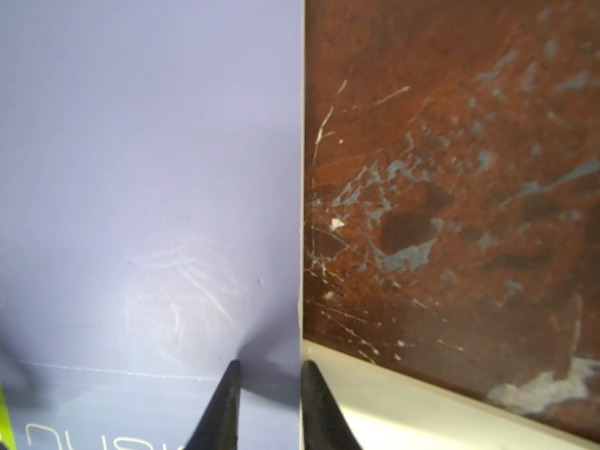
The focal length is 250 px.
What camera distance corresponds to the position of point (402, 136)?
0.08 m

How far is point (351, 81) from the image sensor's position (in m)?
0.08

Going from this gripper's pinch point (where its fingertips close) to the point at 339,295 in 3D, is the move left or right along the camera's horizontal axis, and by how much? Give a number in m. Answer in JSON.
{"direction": "right", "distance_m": 0.025}

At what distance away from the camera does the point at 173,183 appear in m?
0.08

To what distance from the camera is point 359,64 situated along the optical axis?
0.264ft

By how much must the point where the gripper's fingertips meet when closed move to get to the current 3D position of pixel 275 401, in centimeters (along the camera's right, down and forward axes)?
(0.1, 1.3, 0.4)

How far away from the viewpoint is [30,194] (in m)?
0.08

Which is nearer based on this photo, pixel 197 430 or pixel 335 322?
pixel 197 430

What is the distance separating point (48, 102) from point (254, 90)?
7.3cm

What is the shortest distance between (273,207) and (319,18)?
5.6 cm

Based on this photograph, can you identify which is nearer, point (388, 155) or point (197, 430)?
point (197, 430)

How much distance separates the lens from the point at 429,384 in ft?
0.32

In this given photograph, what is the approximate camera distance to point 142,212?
0.08 m

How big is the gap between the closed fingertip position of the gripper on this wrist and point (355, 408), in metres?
0.03

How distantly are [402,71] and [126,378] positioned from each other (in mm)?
148

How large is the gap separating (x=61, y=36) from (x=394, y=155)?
0.374 ft

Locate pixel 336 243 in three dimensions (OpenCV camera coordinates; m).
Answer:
(0.012, 0.006, 0.091)

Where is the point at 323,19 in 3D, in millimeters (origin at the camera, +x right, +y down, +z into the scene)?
(7, -59, 79)

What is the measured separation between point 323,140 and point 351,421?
0.10 meters

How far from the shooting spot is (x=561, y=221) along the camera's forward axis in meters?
0.09

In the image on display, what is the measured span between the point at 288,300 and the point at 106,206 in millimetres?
73

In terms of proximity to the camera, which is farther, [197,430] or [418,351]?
[418,351]

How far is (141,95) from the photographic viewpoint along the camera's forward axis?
0.08 m

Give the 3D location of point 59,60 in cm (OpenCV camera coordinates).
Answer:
(-8.0, -5.1, 7.5)

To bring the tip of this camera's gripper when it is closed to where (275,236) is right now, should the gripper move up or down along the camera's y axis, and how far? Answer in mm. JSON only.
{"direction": "up", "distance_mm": 47}
